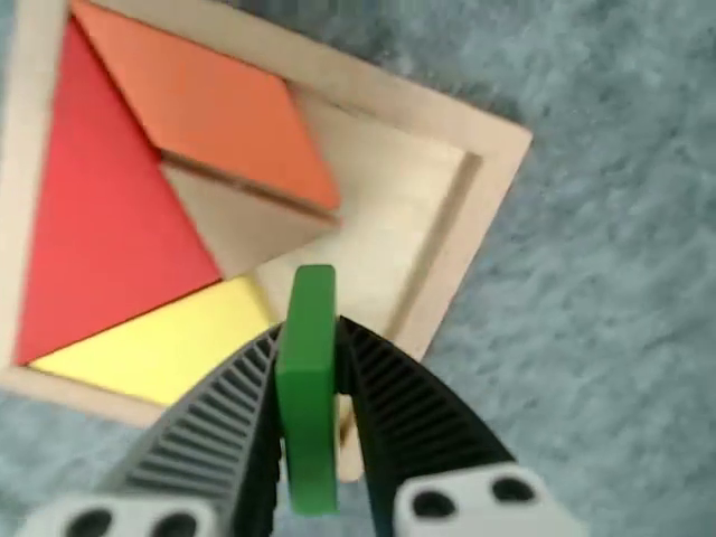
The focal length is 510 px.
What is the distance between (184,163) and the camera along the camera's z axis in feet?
0.406

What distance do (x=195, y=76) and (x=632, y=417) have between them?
0.557ft

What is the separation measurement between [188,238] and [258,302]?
2.6 cm

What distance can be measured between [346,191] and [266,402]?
0.056 metres

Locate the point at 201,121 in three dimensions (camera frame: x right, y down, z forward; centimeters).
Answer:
(-3.3, -3.3, 11.7)

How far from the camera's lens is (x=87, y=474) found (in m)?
0.185

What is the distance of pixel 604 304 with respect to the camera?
0.151m

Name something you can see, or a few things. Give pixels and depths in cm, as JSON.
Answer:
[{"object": "tray", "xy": [491, 180], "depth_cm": 12.4}]

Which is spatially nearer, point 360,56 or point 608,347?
point 360,56

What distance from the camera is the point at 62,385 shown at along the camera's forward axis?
0.151m

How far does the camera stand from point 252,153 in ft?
0.398

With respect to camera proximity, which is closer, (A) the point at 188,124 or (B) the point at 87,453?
(A) the point at 188,124

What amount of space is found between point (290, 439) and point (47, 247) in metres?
0.084

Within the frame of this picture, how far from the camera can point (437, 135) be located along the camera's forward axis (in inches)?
4.75

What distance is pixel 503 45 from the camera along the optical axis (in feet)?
0.383

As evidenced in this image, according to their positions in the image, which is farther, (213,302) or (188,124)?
(213,302)

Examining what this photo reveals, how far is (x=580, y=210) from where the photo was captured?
136 mm

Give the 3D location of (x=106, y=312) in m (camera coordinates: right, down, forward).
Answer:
(-0.066, 0.014, 0.140)
